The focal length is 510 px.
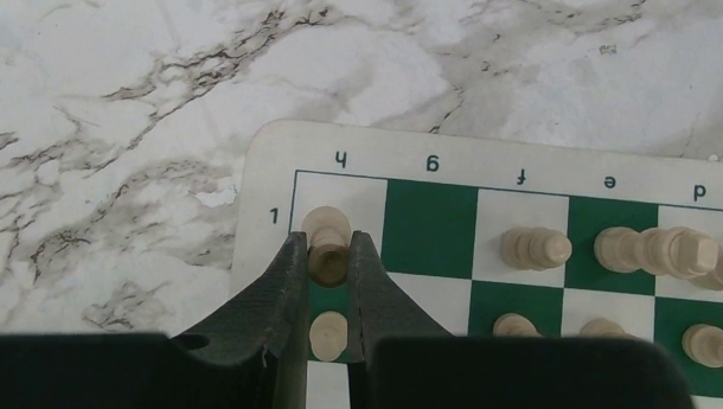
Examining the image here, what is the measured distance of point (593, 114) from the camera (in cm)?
21.3

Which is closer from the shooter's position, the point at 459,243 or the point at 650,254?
the point at 650,254

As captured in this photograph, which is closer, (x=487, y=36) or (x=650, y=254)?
(x=650, y=254)

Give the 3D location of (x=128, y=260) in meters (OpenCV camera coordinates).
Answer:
(-0.094, 0.022, 0.207)

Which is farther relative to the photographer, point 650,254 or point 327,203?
point 327,203

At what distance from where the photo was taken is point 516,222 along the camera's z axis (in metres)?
0.209

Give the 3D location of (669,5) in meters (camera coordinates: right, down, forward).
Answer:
(0.133, -0.086, 0.217)

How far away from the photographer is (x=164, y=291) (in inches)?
8.13

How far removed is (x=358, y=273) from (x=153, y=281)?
0.428ft

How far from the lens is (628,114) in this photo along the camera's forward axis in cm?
21.4

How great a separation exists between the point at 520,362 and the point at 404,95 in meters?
0.188

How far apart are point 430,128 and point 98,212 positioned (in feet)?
0.461

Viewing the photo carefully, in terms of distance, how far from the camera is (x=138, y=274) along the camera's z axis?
20.7cm

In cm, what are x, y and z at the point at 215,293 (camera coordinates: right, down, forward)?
(-5.9, 3.5, 20.7)

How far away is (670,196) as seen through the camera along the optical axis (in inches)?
8.27

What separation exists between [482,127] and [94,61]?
0.546 feet

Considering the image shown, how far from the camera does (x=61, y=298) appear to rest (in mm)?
206

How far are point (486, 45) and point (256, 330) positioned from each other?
175 millimetres

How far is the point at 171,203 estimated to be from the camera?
209mm

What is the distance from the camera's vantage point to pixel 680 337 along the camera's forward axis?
20.6 cm

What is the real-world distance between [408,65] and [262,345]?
0.544 feet
